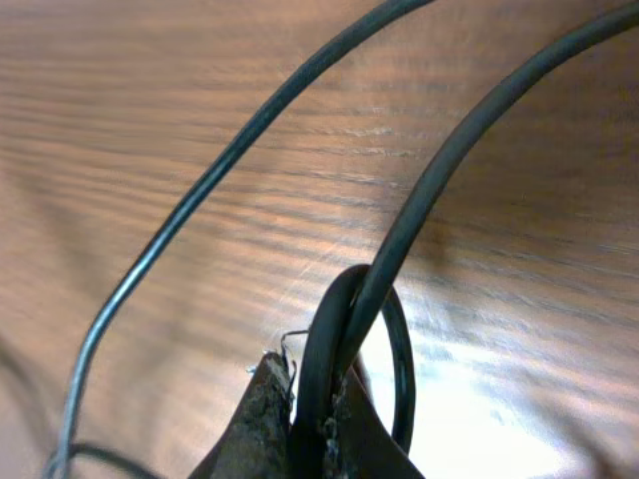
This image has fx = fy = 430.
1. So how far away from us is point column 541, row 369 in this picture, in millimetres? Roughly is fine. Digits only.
119
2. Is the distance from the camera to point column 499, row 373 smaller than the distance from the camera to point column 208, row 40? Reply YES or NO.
YES
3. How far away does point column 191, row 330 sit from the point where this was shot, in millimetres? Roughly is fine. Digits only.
169
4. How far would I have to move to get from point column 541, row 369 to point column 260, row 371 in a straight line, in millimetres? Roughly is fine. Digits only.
79
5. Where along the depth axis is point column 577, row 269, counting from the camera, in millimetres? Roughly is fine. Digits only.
112
